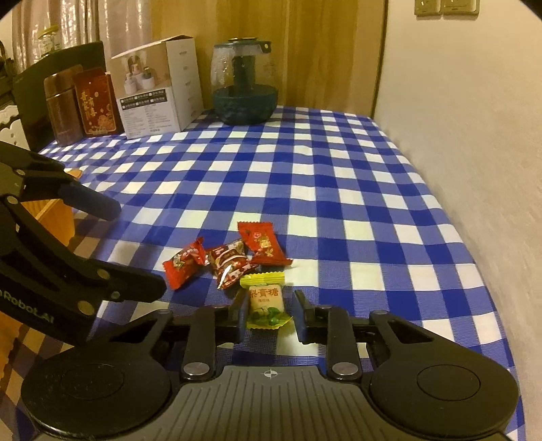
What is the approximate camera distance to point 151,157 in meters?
0.358

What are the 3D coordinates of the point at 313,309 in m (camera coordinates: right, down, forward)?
(0.018, 0.031, 0.103)

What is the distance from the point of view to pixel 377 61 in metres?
0.418

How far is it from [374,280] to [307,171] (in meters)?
0.175

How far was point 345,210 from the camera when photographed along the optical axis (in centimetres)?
25.6

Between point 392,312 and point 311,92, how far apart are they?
491mm

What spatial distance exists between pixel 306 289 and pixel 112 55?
5.697ft

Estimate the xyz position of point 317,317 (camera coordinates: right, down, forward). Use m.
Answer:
(0.019, 0.034, 0.098)

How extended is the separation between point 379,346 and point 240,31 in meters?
0.569

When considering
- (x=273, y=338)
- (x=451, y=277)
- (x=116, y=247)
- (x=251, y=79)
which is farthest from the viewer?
(x=251, y=79)

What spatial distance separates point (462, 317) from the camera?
0.155m

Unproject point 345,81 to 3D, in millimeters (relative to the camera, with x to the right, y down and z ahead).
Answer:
(163, -334, 462)

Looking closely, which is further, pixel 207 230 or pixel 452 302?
pixel 207 230

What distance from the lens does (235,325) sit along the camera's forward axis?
3.59 inches

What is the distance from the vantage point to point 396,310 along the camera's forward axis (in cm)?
16.9

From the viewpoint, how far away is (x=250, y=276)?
6.22 inches

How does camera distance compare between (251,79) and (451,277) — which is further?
(251,79)

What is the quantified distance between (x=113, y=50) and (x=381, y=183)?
168.6cm

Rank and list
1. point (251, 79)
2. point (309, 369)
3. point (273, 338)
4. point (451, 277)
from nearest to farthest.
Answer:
1. point (309, 369)
2. point (273, 338)
3. point (451, 277)
4. point (251, 79)

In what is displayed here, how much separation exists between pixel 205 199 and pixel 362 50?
1.513 feet

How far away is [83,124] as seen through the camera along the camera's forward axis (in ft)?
1.444

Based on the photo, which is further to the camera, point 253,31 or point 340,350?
point 253,31

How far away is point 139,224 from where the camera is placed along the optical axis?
0.240m
